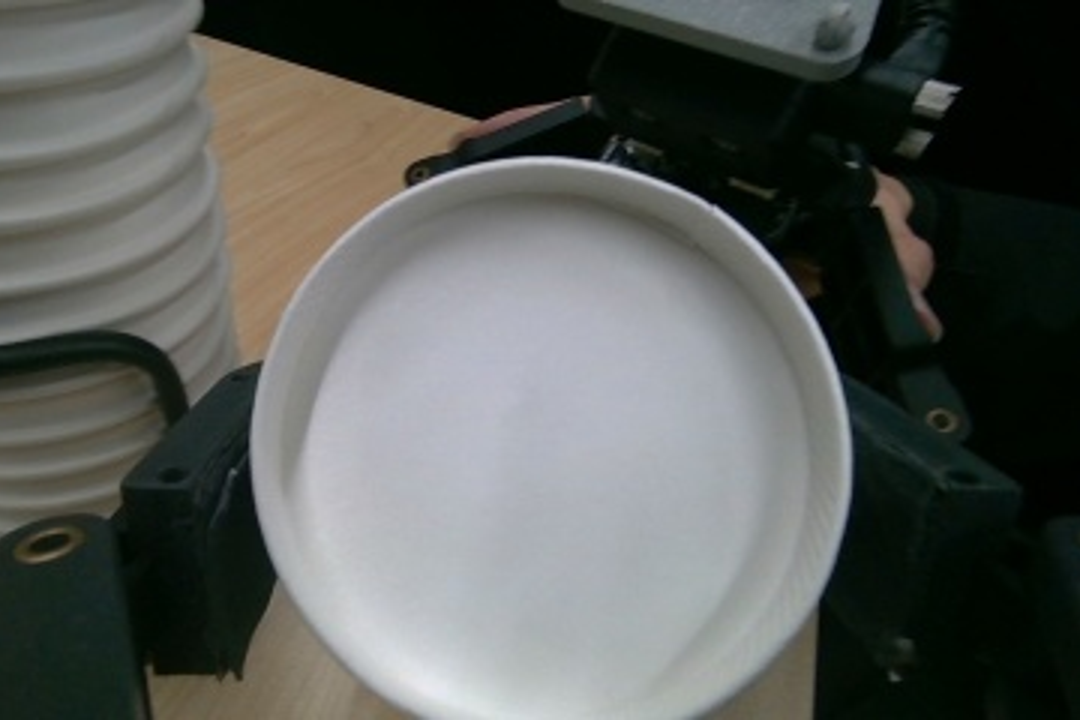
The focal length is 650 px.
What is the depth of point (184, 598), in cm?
7.1
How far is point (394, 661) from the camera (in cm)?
6.9
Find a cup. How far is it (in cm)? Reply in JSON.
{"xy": [559, 451], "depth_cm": 7.2}
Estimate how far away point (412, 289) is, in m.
0.074
